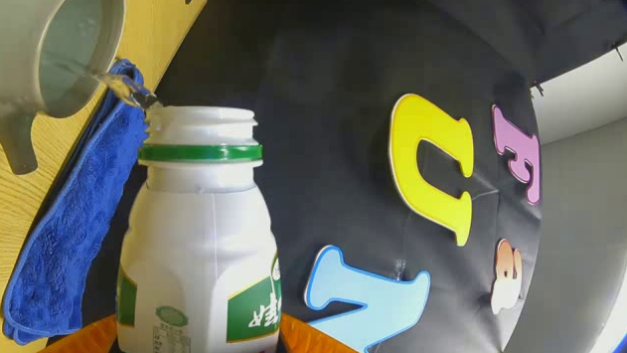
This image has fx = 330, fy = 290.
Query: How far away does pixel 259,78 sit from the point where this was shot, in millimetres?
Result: Its depth is about 533 mm.
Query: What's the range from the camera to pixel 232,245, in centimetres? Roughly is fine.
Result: It's about 8 cm away.
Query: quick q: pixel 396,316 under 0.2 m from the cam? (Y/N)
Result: N
